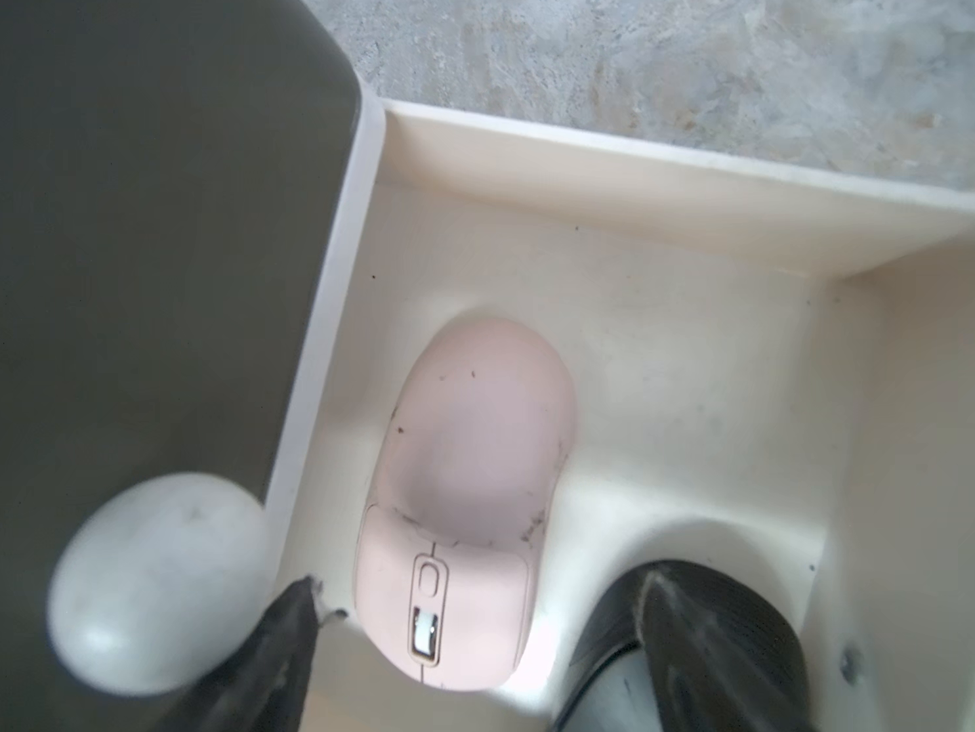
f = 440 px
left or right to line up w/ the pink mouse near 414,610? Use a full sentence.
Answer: In the photo, the pink mouse near 414,610 is found to the left of the gripper.
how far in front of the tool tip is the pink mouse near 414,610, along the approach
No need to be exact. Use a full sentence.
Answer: Ignoring sideways offset, the pink mouse near 414,610 is ahead of the fingertips along the gripper's pointing direction by 3 centimeters.
